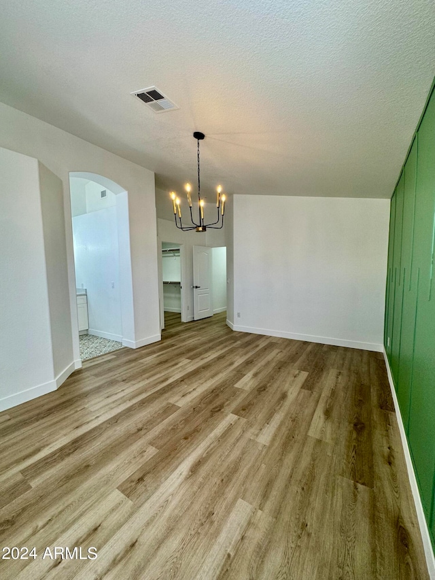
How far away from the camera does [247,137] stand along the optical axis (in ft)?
8.65

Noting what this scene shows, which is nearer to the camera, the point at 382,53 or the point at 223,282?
the point at 382,53

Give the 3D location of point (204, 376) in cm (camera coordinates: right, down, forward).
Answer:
(-17, 118, 314)

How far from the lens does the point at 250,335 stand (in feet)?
16.7

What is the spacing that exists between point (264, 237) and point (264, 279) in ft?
2.96

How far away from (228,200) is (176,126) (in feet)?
9.99

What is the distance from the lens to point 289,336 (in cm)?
490

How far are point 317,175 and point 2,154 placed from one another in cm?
385

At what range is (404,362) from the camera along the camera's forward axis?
6.75 feet

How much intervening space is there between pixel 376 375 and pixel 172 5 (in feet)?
13.9

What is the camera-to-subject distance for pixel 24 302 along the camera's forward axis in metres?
2.54

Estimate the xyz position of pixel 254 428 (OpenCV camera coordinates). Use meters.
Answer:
(0.34, 1.29, 2.13)

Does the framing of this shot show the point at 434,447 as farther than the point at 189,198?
No

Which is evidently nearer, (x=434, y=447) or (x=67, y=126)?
(x=434, y=447)

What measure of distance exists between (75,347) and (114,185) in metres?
2.64

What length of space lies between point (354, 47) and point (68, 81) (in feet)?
7.64

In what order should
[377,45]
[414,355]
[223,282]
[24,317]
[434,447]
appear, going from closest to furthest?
[434,447] → [377,45] → [414,355] → [24,317] → [223,282]

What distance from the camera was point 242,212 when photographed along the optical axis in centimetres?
514

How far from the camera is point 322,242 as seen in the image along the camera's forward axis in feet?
14.9

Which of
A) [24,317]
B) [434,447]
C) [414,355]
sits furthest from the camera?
[24,317]

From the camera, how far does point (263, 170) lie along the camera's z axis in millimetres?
3551

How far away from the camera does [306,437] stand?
2.03 m

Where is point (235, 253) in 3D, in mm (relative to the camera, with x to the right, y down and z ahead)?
(415, -845, 5270)
